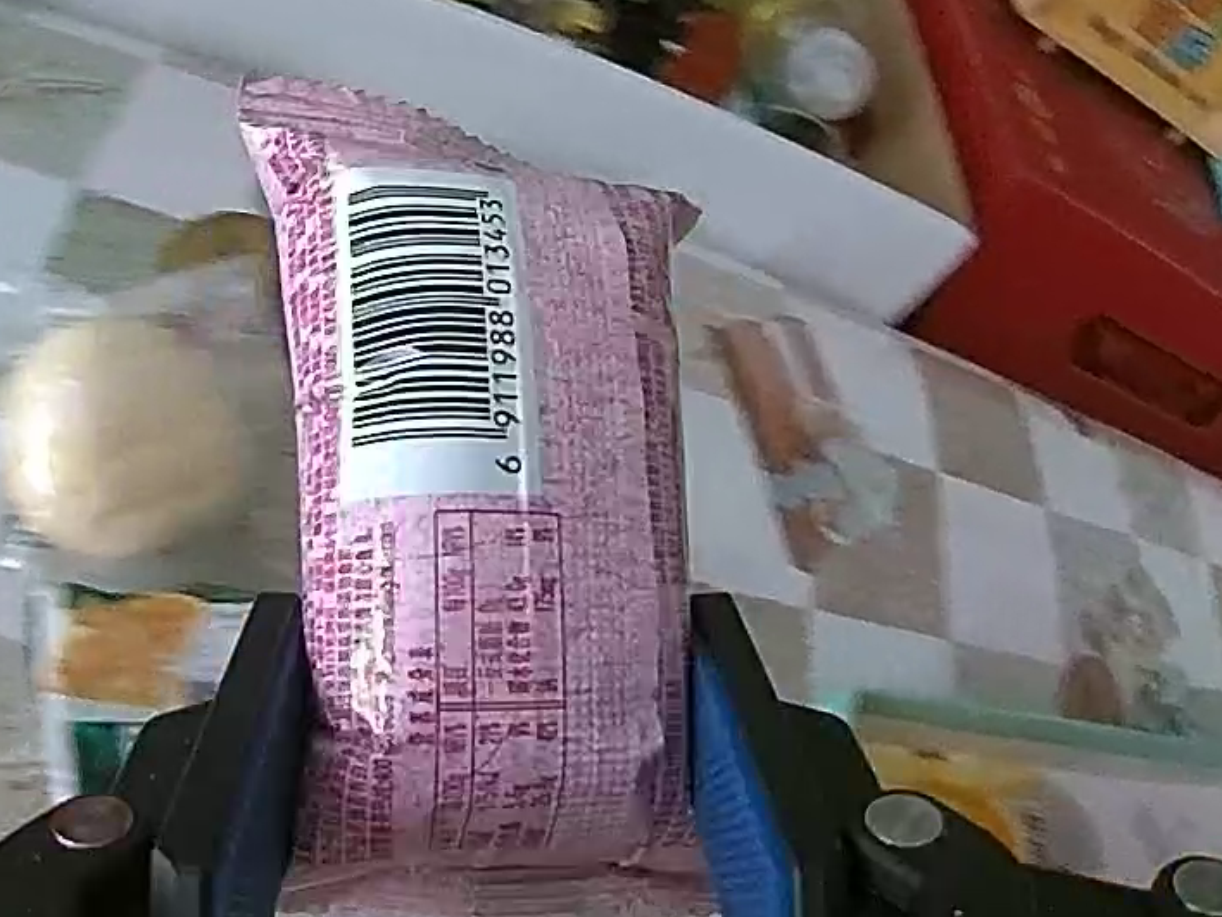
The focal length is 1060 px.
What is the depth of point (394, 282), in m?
0.110
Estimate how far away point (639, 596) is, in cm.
10.5
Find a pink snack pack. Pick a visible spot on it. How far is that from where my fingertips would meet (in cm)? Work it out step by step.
Where the fingertips would meet: pixel (481, 629), depth ≈ 13.1 cm
Pink snack pack: pixel (492, 539), depth ≈ 10.3 cm
Forward = object depth − fingertip depth = 10.3 − 13.1 = -2.8 cm
Right of the fingertips ≈ 0.1 cm
Down from the fingertips ≈ -1.7 cm
Distance = √(forward² + right² + down²) = √((-2.8)² + 0.1² + (-1.7)²) = 3.3 cm
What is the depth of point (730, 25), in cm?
51.9
